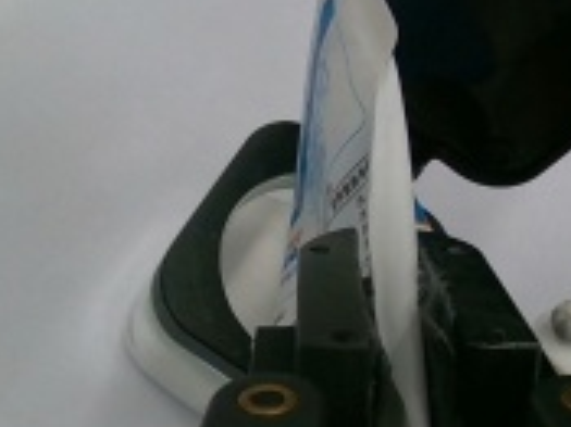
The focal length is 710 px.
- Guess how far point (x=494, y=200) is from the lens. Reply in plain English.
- The z-distance from the camera to point (x=494, y=200) is 0.329 m.
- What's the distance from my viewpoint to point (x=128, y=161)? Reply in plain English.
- By my estimate, point (x=128, y=161) is 0.276 m from the camera.
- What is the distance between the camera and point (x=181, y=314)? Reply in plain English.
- The range from the camera to point (x=181, y=314) is 0.178 m.
